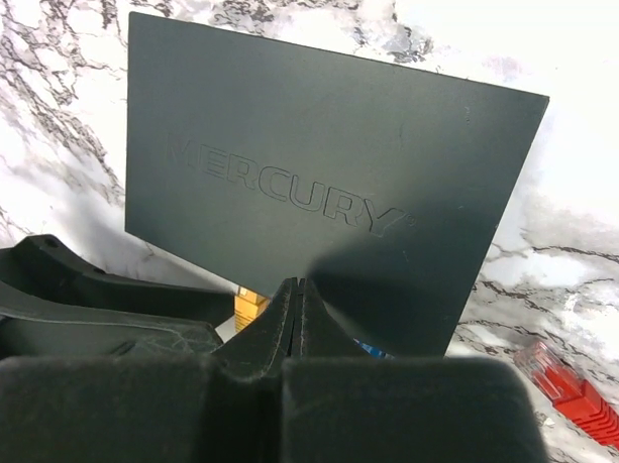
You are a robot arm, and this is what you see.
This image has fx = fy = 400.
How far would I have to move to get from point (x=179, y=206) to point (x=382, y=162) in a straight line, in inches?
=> Looks like 3.7 inches.
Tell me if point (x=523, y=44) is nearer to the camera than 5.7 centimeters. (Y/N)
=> N
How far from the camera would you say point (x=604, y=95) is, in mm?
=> 118 millimeters or so.
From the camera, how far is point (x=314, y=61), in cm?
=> I'd estimate 12.9 centimeters.
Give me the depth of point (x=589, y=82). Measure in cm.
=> Around 11.9 centimeters.
